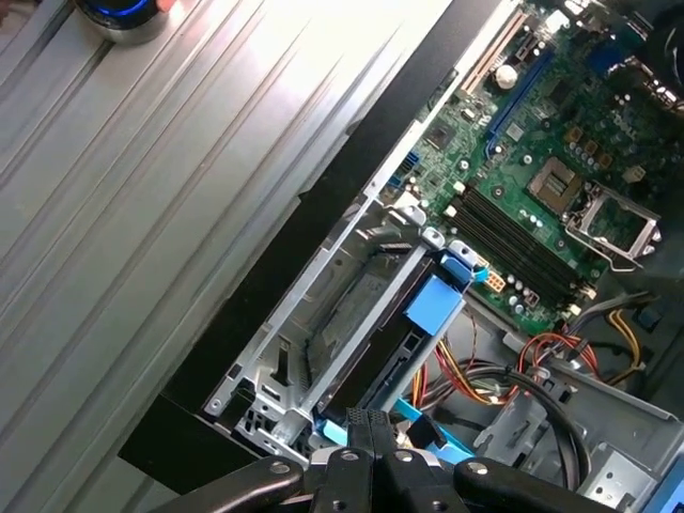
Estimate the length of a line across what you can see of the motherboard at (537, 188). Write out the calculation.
Real size: about 21.5 cm
Edges: (481, 258), (634, 70)
Size in pixels = sqrt((634 - 481)^2 + (258 - 70)^2) = 242 px
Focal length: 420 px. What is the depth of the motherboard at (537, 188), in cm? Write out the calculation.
Depth = focal length * real size / size in pixels = 420 * 21.5 / 242 = 37.3 cm
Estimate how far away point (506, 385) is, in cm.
34.4
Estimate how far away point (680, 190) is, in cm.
37.5
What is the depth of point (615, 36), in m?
0.351
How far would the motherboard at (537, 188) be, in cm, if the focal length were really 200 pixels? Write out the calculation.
Depth = focal length * real size / size in pixels = 200 * 21.5 / 242 = 17.8 cm
